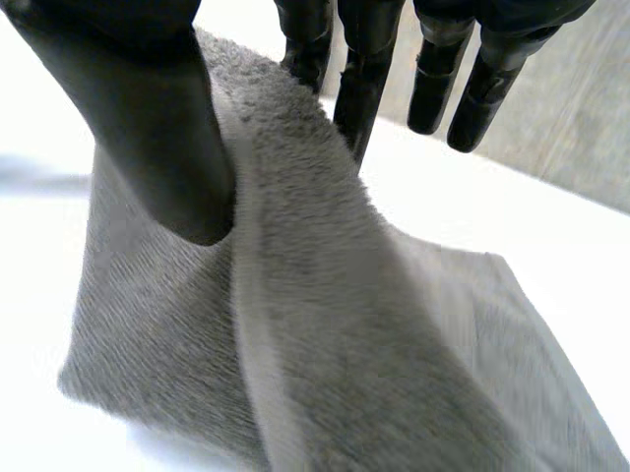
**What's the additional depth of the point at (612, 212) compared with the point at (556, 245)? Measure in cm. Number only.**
8.2

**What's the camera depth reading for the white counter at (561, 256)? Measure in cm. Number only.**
47.7

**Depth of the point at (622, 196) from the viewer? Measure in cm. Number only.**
58.1

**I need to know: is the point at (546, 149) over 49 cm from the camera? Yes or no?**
yes

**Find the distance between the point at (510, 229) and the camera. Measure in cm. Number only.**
51.8

